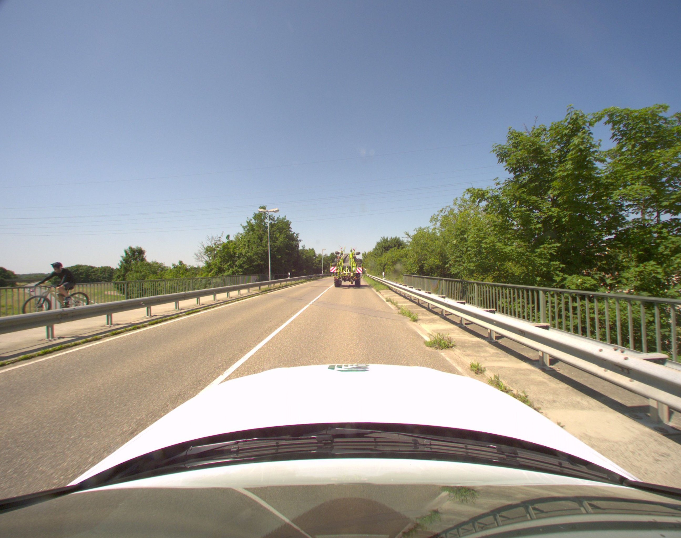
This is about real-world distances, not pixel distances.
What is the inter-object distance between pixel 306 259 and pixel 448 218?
4634 centimetres

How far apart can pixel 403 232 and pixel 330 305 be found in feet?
28.2

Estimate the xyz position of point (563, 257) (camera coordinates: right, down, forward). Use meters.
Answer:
(6.07, -0.29, 7.09)

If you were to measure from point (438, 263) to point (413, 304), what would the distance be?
4.68m

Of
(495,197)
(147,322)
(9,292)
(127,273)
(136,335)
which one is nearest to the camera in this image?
(136,335)

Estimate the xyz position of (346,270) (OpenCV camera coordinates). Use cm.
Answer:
(9, 24, 2014)

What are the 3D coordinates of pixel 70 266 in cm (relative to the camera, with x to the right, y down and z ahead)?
(-962, -4, 891)

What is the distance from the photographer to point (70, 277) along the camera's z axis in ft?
29.7

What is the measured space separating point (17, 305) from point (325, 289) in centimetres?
1507

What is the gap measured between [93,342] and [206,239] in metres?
25.3

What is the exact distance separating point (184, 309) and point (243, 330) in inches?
191

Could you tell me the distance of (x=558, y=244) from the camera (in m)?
6.94

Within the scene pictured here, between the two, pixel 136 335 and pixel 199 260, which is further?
pixel 199 260

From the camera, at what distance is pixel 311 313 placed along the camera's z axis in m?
9.01

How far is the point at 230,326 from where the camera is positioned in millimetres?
6981

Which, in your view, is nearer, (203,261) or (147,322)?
(147,322)

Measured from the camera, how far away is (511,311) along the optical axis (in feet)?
18.9

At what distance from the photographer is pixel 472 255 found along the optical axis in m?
7.77

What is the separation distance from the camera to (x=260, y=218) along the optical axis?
34.4 metres

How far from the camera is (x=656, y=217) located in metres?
5.89

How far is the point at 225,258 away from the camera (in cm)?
2884

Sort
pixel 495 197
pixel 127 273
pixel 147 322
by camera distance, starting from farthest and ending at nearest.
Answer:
pixel 127 273
pixel 147 322
pixel 495 197

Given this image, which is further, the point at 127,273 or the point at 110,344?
the point at 127,273
